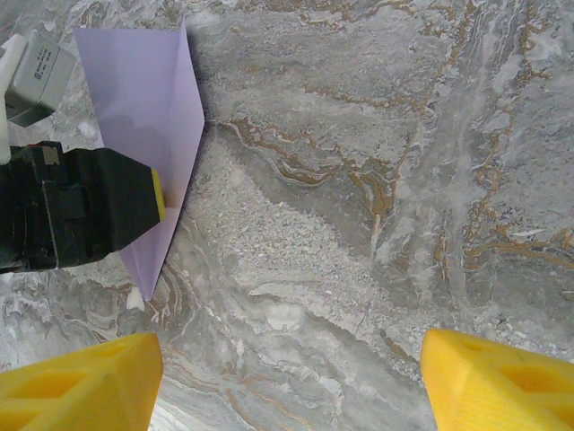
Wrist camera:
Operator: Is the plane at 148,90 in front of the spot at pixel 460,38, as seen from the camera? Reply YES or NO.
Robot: NO
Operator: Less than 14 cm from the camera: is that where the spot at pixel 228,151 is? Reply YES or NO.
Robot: NO
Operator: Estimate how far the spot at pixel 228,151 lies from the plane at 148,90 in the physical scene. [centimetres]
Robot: 10.7
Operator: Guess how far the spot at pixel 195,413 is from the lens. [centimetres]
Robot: 22.2
